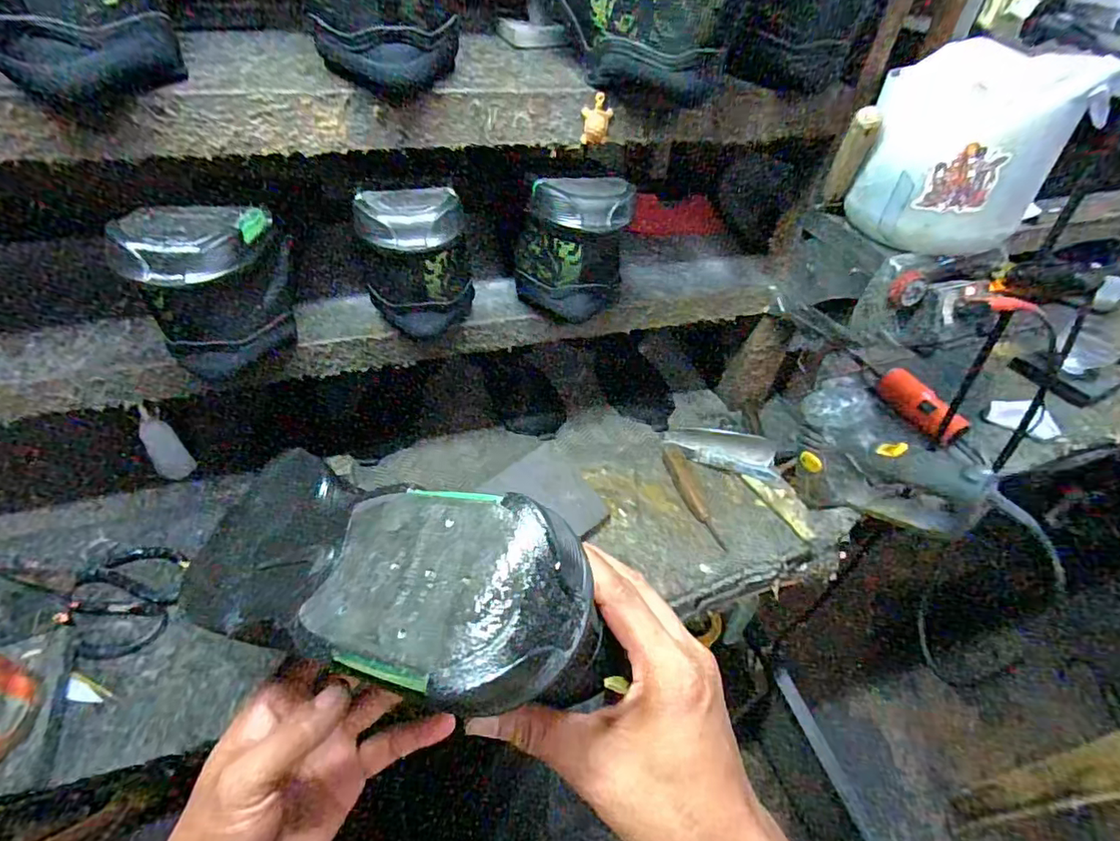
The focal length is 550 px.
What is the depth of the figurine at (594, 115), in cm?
43.2
